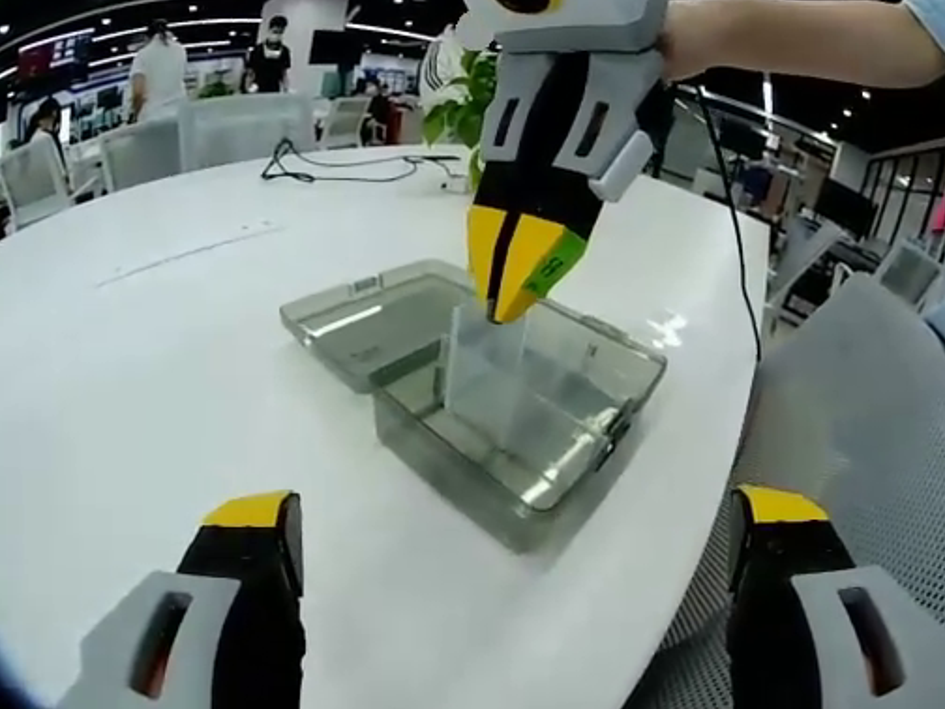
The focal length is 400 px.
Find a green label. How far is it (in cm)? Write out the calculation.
Location: (570, 248)
Opposite edges: (534, 293), (579, 237)
Size in pixels = sqrt((579 - 534)^2 + (293 - 237)^2) = 72 px
Actual size ≈ 2.9 cm
Distance = focal length * actual size / size in pixels = 400 * 2.9 / 72 = 16.1 cm
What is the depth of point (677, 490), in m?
0.218
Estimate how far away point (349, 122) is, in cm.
256.6
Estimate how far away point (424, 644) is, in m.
0.121
